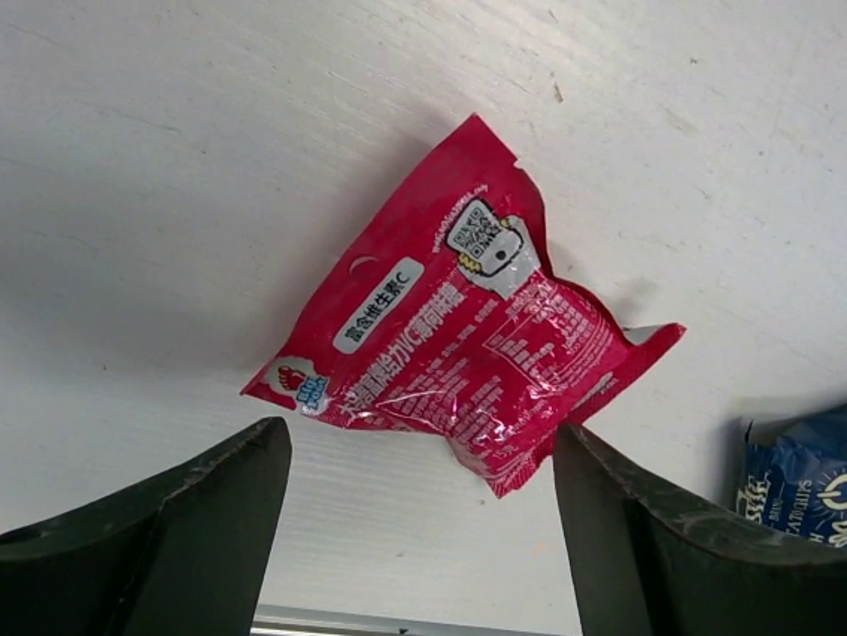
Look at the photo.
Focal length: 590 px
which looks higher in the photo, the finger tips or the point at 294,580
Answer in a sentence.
The finger tips are higher in the photo.
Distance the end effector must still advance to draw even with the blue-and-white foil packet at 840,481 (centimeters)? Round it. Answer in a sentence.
The approach-axis offset between the TCP and the blue-and-white foil packet at 840,481 is 2 centimeters.
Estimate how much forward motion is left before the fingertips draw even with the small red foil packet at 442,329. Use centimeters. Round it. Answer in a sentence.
Counting only the direction the gripper points, the small red foil packet at 442,329 is ahead of the jaw tips by 2 centimeters.
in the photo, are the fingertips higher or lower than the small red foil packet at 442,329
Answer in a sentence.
In the photo, the fingertips appear lower than the small red foil packet at 442,329.
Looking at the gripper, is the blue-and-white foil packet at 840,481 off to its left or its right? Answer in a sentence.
In the photo, the blue-and-white foil packet at 840,481 is found to the right of the gripper.
